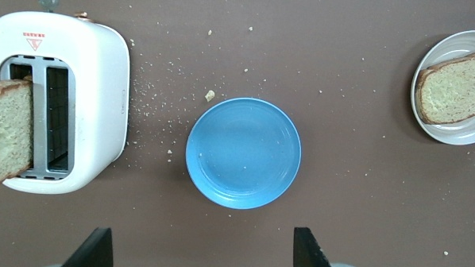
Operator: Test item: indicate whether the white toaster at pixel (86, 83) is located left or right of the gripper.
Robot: Left.
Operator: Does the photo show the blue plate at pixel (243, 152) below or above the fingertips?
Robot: Above.
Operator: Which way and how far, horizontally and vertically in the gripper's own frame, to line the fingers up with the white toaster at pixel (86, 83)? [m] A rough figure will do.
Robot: Left by 0.15 m, then up by 0.09 m.
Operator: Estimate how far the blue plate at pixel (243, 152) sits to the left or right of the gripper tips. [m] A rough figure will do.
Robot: Right by 0.05 m.
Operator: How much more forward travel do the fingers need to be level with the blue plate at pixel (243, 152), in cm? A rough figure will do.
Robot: 38 cm.
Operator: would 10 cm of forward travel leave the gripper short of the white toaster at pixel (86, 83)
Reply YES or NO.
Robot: YES.
